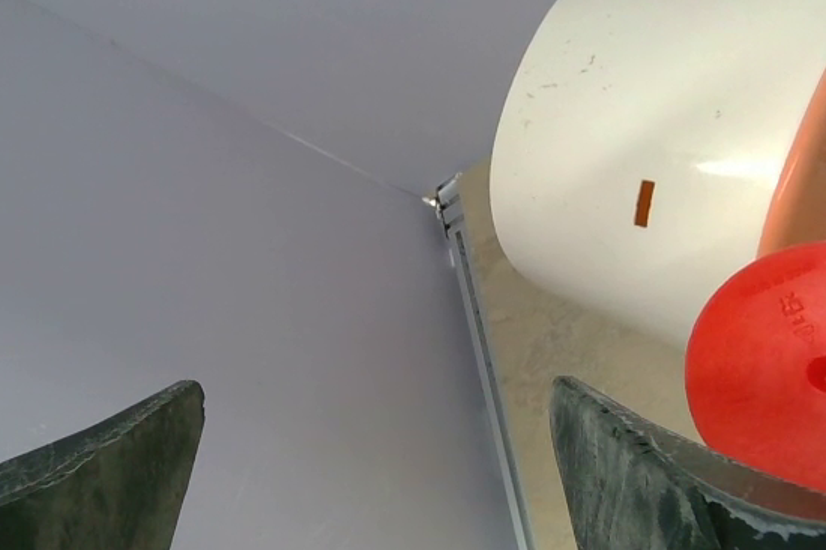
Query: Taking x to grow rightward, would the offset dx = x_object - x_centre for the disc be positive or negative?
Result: Positive
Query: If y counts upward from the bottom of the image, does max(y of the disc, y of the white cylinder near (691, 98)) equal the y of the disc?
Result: No
